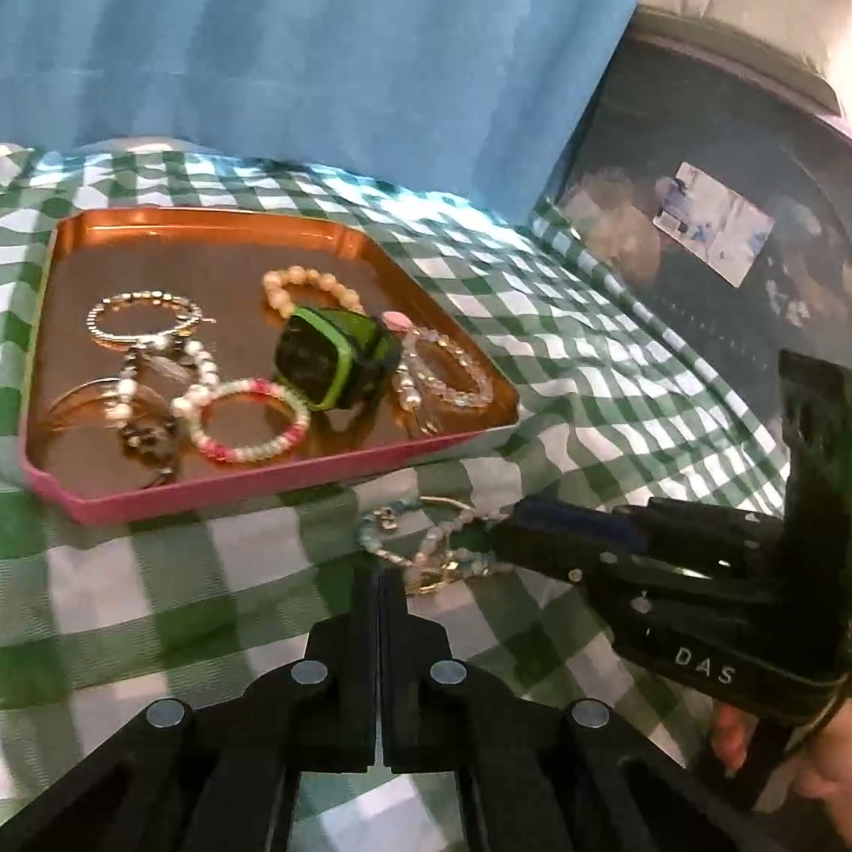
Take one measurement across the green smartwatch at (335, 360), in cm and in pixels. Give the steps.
True size ≈ 5.9 cm
Endpoints: (274, 356), (396, 364)
Size in pixels = √((396 − 274)² + (364 − 356)²) = 122 px
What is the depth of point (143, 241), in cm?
27.7
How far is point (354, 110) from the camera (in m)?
0.407
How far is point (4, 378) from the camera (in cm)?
15.4
